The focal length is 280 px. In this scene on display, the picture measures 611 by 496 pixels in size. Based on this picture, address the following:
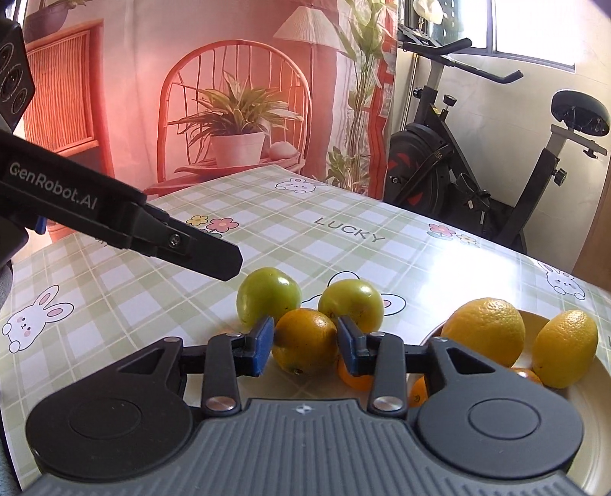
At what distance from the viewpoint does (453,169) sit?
0.942m

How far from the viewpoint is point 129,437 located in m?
0.040

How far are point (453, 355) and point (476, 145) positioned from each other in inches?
53.23

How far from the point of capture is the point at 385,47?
817mm

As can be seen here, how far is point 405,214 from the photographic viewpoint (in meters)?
0.403

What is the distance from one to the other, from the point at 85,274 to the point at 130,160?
1.283 feet

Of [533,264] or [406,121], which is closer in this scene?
[533,264]

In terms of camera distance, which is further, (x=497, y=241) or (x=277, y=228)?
(x=497, y=241)

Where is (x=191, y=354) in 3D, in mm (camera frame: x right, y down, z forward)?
(-35, 32, 82)

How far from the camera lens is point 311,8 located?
569 mm

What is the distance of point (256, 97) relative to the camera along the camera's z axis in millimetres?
622

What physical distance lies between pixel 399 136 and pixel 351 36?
1.749ft

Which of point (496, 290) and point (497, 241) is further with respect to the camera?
point (497, 241)

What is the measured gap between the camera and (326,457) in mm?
41

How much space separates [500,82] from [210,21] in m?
1.056

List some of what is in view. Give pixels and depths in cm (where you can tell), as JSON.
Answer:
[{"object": "exercise bike", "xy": [457, 158], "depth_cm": 90.9}, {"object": "cream plate", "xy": [588, 419]}, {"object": "orange", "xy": [305, 345], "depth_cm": 14.4}, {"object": "printed backdrop", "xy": [228, 95], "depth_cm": 58.6}]

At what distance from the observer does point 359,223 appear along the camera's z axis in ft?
1.207

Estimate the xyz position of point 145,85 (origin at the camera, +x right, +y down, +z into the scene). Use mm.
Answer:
(-342, -362, 469)
